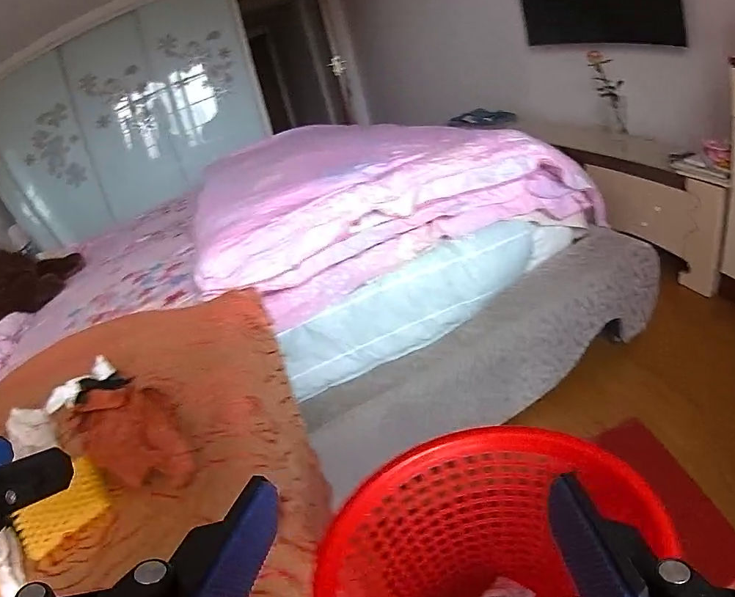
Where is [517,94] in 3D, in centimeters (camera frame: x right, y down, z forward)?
(79.5, -116.9, 225.6)

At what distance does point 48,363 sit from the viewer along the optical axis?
19.86 inches

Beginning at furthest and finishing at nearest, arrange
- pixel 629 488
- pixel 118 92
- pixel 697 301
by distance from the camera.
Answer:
pixel 118 92
pixel 697 301
pixel 629 488

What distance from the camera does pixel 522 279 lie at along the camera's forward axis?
95.3 cm

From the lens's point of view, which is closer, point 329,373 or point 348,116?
point 329,373

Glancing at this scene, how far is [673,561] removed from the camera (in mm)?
60

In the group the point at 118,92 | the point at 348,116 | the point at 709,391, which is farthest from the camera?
the point at 348,116

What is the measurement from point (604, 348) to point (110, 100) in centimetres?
373.9

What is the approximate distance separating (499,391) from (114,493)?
80.2cm

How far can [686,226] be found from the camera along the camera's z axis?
3.888 ft

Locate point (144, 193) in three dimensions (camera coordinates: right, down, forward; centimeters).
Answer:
(-184.1, -92.0, 335.0)

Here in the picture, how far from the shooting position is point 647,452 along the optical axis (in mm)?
415

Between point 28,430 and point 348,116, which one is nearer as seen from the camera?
point 28,430

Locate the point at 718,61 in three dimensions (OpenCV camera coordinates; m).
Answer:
(1.195, -0.928, 1.087)

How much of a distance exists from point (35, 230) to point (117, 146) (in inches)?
38.24

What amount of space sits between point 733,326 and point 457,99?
2.328m

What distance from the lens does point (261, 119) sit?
349.1cm

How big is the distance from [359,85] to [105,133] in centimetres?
230.9

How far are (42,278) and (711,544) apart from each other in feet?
6.389

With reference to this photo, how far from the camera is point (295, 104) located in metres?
3.847

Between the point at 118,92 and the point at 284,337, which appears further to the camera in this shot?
the point at 118,92

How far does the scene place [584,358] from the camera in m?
1.079

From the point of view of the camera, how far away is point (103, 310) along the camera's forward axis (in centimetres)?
101.9
